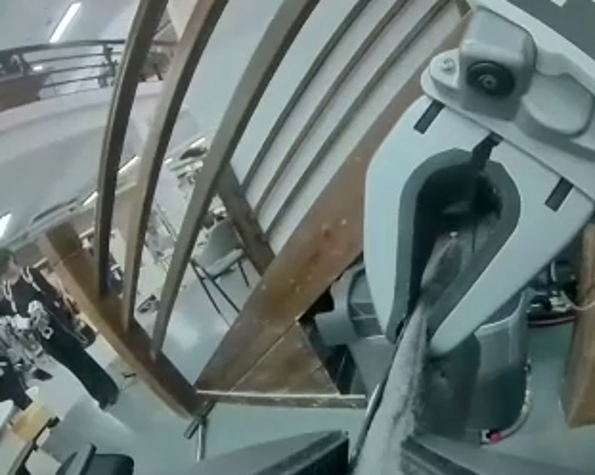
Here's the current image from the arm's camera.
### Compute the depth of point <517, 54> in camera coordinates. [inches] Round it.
Looks like 3 in.

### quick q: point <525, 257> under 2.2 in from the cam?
No

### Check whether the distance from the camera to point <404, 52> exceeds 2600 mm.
No

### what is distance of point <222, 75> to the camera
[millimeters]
Approximately 2185 mm.

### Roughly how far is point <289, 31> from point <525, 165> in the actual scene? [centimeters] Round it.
Roughly 61 cm.

